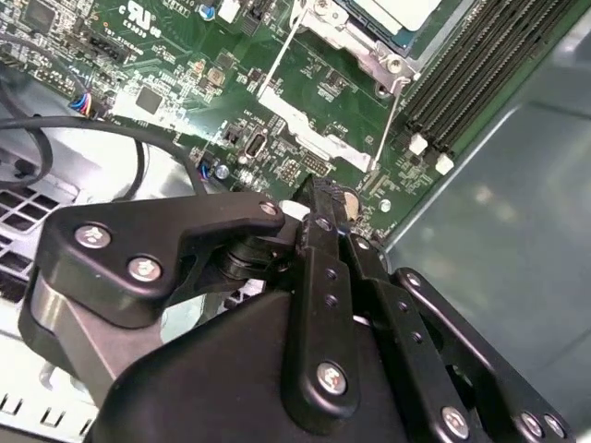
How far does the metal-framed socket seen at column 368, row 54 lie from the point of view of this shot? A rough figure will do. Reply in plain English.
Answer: Depth: 185mm.
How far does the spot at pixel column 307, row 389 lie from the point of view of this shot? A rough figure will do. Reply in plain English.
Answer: Depth: 61mm.
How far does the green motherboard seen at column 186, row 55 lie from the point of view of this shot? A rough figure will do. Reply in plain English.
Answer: Depth: 184mm.
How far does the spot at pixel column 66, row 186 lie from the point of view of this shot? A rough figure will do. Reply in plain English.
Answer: Depth: 222mm.
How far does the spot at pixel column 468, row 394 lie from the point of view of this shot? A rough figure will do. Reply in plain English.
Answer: Depth: 99mm.
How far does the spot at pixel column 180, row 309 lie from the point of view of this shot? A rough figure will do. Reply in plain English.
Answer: Depth: 153mm.
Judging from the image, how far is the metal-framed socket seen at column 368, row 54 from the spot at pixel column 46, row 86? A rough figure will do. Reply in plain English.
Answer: That's roughly 166mm.
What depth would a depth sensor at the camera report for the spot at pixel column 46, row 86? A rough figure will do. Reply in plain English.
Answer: Close to 185mm.
